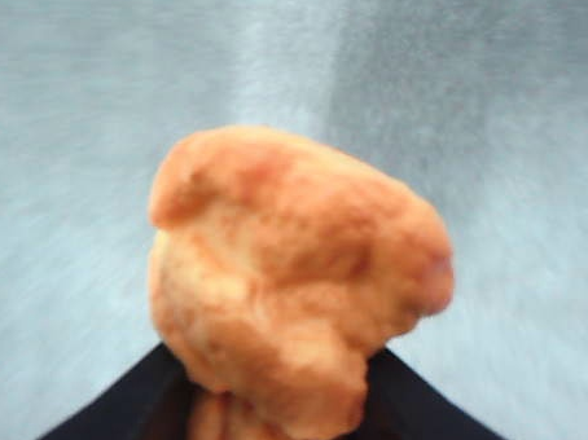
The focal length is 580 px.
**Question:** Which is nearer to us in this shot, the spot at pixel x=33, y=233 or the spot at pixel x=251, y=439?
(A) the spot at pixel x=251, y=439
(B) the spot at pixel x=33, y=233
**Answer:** (A)

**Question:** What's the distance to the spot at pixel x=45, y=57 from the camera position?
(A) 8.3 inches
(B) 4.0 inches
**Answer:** (A)

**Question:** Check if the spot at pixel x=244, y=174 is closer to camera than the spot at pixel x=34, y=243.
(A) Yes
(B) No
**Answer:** (A)

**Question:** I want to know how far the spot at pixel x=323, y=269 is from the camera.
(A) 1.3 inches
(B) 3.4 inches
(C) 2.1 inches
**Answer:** (B)

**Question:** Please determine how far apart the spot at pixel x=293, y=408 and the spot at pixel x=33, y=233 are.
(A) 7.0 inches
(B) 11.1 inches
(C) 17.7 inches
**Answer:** (A)

